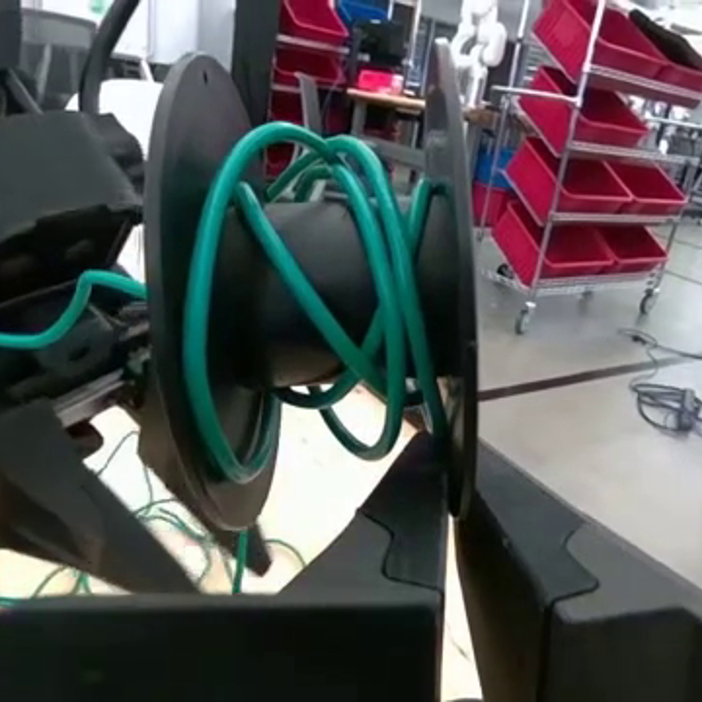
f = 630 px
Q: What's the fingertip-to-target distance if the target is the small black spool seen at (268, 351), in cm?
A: Something like 3.9 cm.
